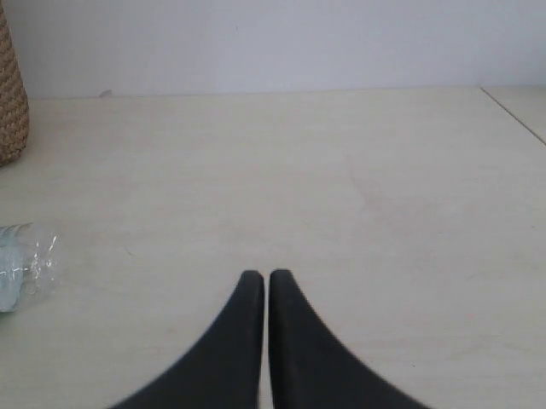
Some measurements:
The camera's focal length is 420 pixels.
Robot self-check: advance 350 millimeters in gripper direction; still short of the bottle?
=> no
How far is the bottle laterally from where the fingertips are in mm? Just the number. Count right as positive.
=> -217
